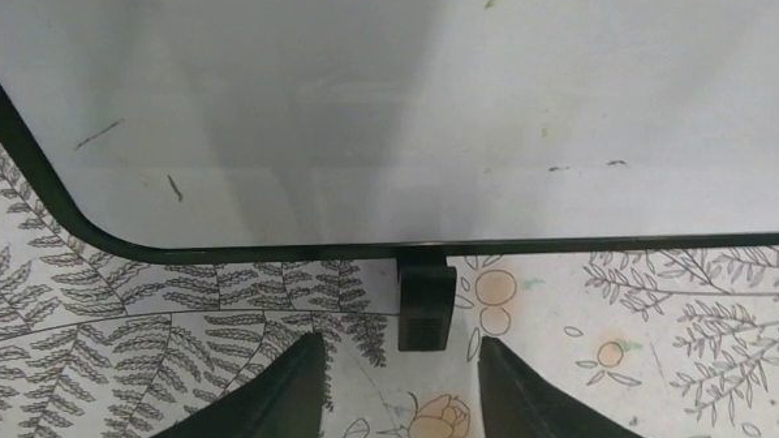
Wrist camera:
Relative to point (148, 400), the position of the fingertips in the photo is higher.
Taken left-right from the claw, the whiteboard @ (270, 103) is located 0.9 in to the left.
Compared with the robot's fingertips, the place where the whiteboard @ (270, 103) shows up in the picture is higher.
